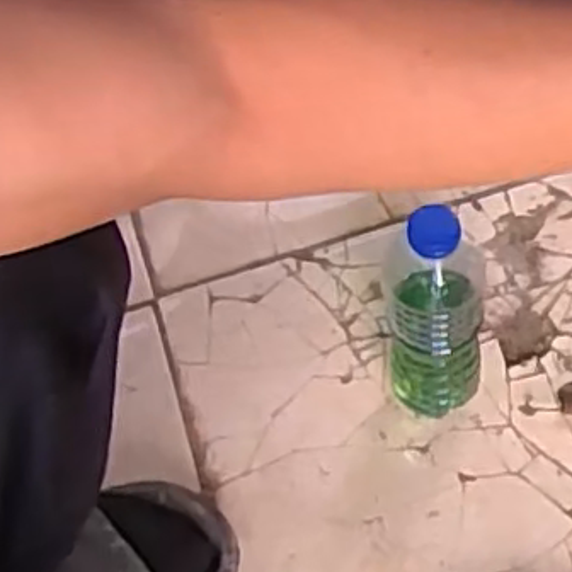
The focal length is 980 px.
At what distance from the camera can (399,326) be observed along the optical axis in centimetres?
61.7

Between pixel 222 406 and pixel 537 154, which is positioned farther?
pixel 222 406

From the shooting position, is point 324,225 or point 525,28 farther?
point 324,225

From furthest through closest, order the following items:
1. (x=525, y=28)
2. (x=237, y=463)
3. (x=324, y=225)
(x=324, y=225), (x=237, y=463), (x=525, y=28)

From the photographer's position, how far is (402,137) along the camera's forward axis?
0.34m

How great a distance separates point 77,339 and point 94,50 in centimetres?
10.3

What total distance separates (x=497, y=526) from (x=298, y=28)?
0.46 m

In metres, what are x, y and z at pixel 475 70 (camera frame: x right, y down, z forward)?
(0.062, -0.070, 0.318)

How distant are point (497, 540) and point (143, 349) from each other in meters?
0.30

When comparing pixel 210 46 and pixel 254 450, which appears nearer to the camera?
pixel 210 46

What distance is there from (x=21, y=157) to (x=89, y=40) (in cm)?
4.0

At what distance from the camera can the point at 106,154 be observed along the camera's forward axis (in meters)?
0.31

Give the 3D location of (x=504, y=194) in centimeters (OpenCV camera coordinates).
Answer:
(18.1, -7.5, 79.7)

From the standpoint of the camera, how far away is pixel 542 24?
31.7 cm

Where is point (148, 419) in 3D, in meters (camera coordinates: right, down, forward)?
(-0.099, 0.099, 0.747)

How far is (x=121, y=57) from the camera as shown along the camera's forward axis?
304 mm

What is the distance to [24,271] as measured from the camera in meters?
0.33

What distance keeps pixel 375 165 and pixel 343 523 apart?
40.4cm

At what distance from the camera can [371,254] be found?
0.78 m

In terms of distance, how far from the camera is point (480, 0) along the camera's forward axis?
321 mm

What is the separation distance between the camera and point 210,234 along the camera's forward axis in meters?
0.81

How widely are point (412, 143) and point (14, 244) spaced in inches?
5.22

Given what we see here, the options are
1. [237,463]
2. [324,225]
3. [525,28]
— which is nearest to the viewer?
[525,28]
